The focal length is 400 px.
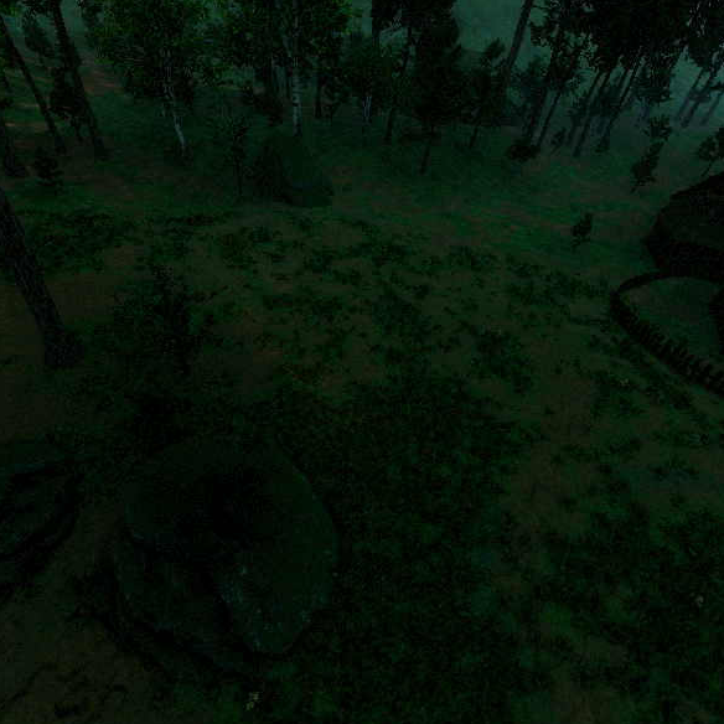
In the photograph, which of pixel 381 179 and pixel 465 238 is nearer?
pixel 465 238

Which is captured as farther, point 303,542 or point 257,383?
point 257,383

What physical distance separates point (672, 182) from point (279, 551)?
73.6 m

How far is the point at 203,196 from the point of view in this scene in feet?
125

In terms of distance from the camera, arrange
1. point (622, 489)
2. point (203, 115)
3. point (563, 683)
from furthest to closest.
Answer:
point (203, 115) > point (622, 489) > point (563, 683)

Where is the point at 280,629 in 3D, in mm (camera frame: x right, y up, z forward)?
(-2501, -8285, 12324)

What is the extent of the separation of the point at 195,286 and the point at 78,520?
51.4ft

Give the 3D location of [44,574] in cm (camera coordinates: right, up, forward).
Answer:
(-1034, -693, 1317)

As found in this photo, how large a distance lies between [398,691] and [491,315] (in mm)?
22528

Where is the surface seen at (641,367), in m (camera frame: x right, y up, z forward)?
(16.79, -0.33, 23.34)

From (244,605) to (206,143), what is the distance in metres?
47.1

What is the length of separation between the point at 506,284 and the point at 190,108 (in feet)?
154

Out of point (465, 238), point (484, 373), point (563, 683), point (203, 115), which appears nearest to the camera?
point (563, 683)

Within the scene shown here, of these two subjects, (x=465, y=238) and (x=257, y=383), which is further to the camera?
(x=465, y=238)

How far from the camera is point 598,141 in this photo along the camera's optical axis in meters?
65.9

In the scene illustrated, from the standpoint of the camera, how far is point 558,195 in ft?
162

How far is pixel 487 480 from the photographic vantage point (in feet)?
58.1

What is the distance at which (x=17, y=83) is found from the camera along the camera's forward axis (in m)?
51.3

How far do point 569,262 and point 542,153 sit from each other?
106 feet

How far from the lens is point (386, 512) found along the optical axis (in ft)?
52.3

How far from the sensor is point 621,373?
22.3m

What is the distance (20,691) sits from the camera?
36.3ft

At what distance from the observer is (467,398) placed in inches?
844
